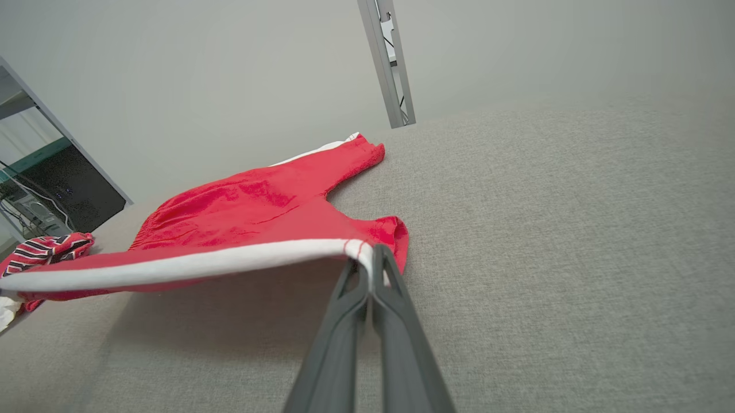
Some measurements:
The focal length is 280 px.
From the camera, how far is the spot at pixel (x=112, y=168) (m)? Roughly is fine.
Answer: 0.92
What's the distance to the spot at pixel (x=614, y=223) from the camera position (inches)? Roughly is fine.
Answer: 7
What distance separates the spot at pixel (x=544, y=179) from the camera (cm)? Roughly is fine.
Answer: 24
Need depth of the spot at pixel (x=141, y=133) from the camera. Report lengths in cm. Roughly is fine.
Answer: 83
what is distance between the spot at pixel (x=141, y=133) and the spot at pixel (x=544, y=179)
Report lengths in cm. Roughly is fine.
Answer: 104
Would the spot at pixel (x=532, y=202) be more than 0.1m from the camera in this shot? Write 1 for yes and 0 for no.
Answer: 1
